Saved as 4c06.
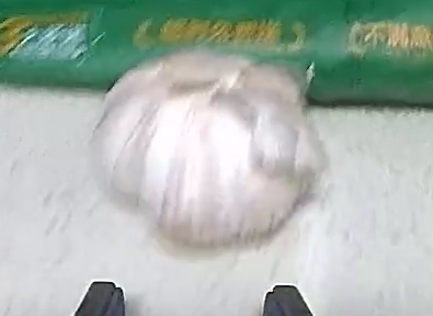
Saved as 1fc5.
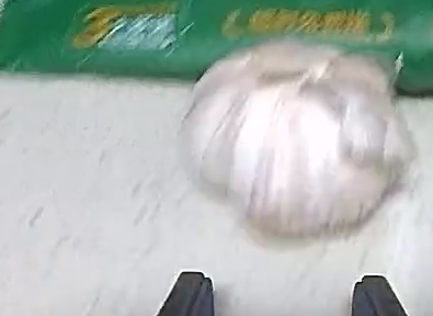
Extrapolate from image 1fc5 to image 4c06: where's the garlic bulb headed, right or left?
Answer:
left
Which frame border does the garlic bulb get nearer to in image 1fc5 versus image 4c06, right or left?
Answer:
right
